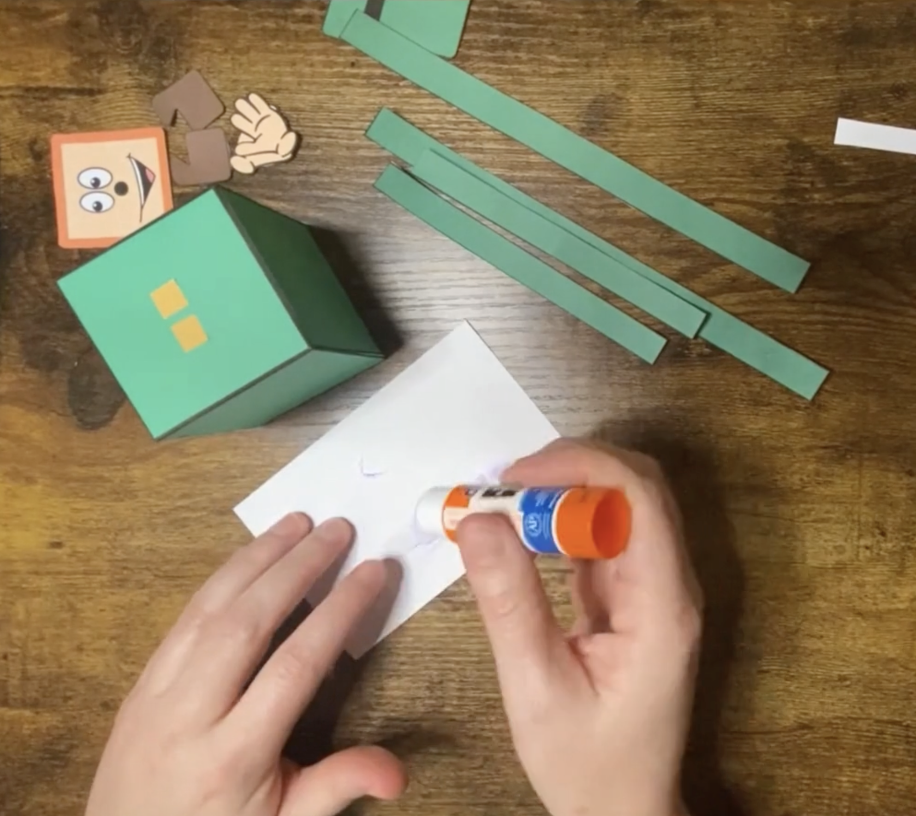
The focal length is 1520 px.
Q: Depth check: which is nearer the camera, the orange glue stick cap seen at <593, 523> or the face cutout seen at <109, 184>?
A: The orange glue stick cap
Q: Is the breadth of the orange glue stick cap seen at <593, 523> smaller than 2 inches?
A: Yes
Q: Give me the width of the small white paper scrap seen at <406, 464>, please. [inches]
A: 2.9 inches
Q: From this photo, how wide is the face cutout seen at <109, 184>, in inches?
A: 1.8 inches
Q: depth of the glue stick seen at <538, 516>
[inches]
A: 19.4 inches
